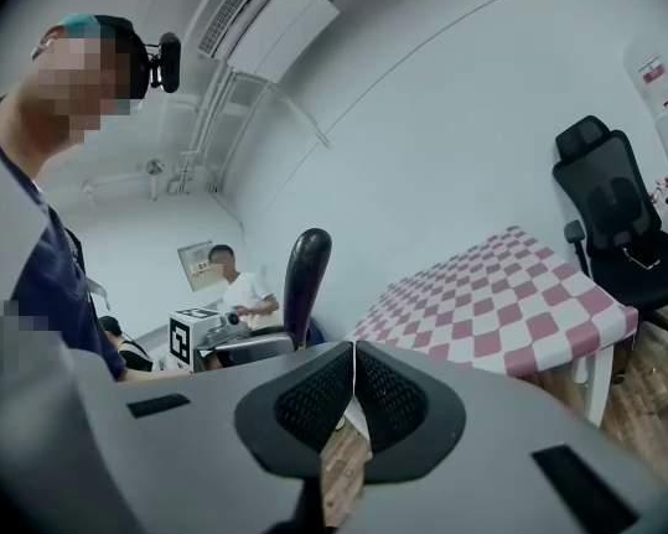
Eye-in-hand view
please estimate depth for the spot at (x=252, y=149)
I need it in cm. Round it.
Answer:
191 cm.
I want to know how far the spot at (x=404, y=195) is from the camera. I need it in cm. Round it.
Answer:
113 cm.
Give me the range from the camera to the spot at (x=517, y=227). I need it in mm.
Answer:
779 mm.
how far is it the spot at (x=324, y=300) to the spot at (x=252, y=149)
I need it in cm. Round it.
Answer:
194 cm.
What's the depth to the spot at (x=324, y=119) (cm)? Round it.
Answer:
129 cm.
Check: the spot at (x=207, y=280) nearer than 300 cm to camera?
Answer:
Yes.
